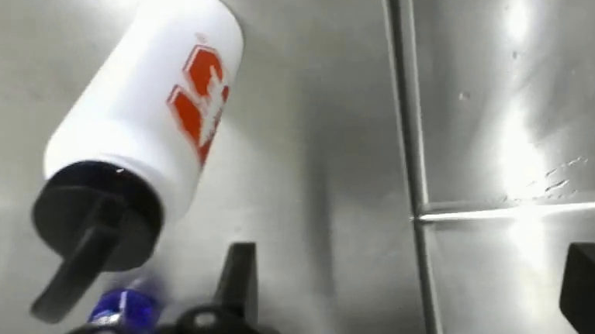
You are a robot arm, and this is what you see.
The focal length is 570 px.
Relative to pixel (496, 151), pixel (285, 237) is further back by 0.10 m.
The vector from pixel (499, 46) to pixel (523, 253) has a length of 0.27 m.
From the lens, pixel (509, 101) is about 0.52 m away.
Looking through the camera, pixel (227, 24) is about 0.47 m away.
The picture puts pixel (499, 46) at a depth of 0.49 m.
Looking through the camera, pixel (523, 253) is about 0.64 m away.
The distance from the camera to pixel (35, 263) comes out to 0.73 m.
